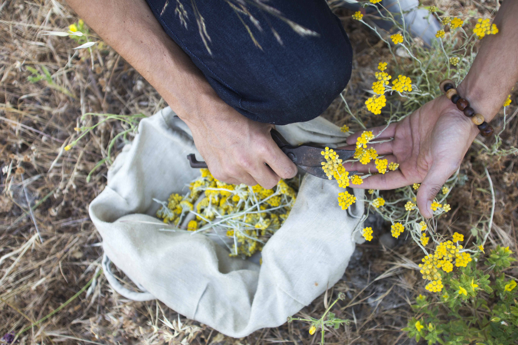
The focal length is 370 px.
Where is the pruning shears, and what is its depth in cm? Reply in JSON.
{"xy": [297, 155], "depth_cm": 44.6}
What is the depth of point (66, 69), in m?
0.669
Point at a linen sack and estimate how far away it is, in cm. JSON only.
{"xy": [207, 260], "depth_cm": 49.5}
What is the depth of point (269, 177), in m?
0.452
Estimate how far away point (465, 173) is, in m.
0.539
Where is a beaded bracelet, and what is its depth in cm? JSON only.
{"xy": [465, 107], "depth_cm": 39.4}
